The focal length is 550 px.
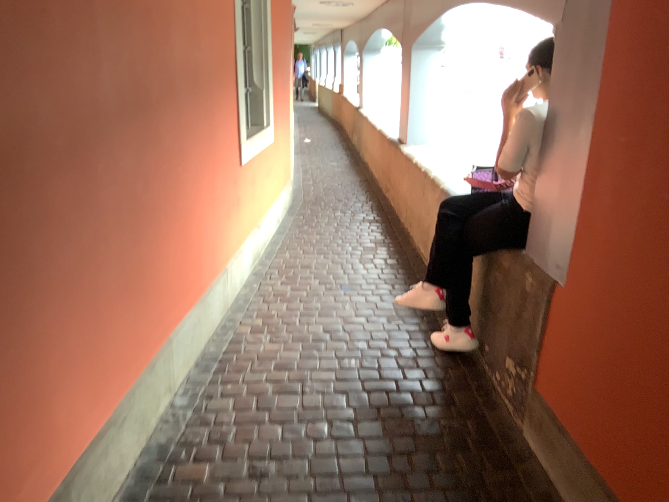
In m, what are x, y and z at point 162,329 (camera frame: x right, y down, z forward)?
(-0.67, 0.31, 2.21)

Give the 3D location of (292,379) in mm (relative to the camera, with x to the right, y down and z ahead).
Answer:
(-164, 578, 2502)

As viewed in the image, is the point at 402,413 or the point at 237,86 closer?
the point at 402,413

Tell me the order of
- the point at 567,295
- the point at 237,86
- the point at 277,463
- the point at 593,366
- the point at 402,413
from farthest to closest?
the point at 237,86 → the point at 402,413 → the point at 277,463 → the point at 567,295 → the point at 593,366

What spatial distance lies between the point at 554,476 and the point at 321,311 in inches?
62.4

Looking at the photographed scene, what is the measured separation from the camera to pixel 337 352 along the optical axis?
8.96 ft

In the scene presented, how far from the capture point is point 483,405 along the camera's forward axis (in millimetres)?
2320

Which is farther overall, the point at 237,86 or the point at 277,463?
the point at 237,86

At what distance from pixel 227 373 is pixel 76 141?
1.38 metres

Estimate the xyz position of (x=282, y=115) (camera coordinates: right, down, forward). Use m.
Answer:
(-0.41, -1.18, 4.80)

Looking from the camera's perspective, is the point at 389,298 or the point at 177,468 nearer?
the point at 177,468

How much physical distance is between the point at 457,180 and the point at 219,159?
201cm

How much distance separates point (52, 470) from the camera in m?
1.44

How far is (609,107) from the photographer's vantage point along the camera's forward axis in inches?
63.1

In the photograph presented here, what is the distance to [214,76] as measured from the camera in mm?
2748

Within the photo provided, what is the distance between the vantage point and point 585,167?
5.73 feet

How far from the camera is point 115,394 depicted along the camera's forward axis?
181 centimetres

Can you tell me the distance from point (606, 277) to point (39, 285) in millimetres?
1541

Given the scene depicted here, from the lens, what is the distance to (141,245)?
6.48ft

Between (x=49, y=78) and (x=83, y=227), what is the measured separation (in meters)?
0.41

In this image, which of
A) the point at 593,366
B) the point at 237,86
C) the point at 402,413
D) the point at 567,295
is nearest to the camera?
the point at 593,366

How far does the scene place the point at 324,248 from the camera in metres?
4.25

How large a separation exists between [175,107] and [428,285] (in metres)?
1.32
